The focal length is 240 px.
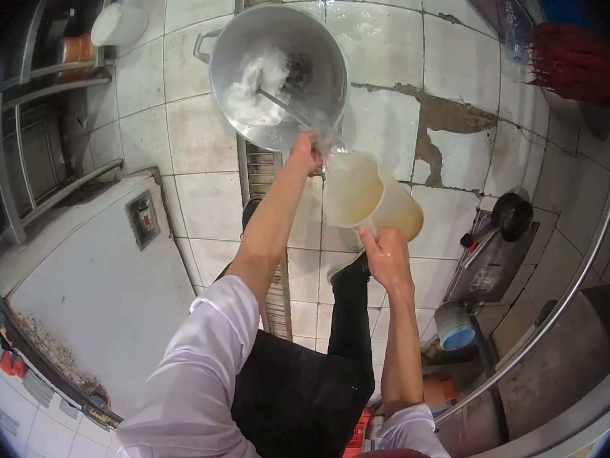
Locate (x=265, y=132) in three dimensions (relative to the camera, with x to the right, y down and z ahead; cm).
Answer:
(-12.3, -30.2, 68.5)

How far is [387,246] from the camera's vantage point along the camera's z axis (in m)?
0.35

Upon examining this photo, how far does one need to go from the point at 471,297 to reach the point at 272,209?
107.3 centimetres

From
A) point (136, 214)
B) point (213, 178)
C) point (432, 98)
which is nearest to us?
point (432, 98)

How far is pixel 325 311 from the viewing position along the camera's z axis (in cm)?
109.1

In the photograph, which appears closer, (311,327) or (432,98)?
(432,98)

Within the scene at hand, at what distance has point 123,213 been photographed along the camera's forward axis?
61.2 centimetres

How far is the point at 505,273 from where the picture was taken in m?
0.81

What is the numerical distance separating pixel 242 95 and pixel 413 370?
0.82 m

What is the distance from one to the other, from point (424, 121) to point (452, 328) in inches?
34.71

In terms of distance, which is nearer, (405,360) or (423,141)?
(405,360)

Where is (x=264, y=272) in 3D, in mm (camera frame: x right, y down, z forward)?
(-63, 67, 352)

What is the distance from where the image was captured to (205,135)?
2.452ft

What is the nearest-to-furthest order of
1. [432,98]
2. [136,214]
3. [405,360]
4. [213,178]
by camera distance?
1. [405,360]
2. [432,98]
3. [136,214]
4. [213,178]

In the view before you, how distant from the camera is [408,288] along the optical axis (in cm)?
34.2

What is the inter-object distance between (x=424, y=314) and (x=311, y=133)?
1.02 m

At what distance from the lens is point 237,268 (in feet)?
1.08

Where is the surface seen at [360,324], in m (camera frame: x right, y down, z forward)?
(0.160, 0.276, 0.628)

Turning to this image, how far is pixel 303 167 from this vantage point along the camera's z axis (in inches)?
20.09

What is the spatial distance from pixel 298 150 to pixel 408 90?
415 millimetres

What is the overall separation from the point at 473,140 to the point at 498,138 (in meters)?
0.11

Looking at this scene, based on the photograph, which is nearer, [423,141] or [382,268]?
[382,268]

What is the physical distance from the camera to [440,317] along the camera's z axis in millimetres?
936
